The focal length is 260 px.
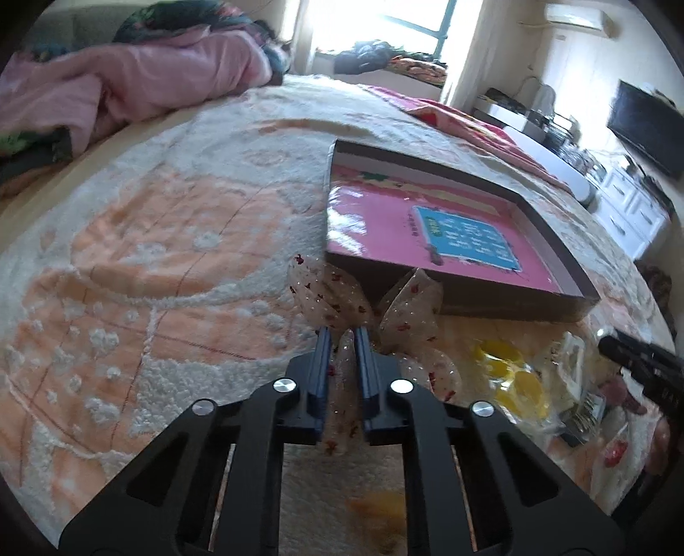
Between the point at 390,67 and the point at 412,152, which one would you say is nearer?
the point at 412,152

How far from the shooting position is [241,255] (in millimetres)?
180

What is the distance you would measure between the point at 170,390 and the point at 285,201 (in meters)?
0.20

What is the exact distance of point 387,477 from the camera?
3.61 inches

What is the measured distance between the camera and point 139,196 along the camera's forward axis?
0.686 ft

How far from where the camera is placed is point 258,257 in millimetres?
182

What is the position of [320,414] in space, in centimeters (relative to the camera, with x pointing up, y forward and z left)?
(-4.2, 7.1, 0.6)

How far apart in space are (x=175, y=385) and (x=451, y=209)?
32.7 cm

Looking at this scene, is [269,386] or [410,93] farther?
[410,93]

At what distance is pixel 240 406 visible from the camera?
0.235 ft

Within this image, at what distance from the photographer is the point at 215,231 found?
0.20 m

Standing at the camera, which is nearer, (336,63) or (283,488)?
(283,488)

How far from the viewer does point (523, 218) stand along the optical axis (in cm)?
32.8

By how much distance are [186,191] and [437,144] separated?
1.765ft

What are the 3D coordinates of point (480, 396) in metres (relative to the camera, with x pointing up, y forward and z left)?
(-0.071, 0.123, -0.079)

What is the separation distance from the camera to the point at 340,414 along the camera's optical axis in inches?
3.79

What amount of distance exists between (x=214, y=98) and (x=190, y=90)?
0.362 feet

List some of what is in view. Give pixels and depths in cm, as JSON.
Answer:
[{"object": "dark shallow box", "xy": [505, 295], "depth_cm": 16.1}]
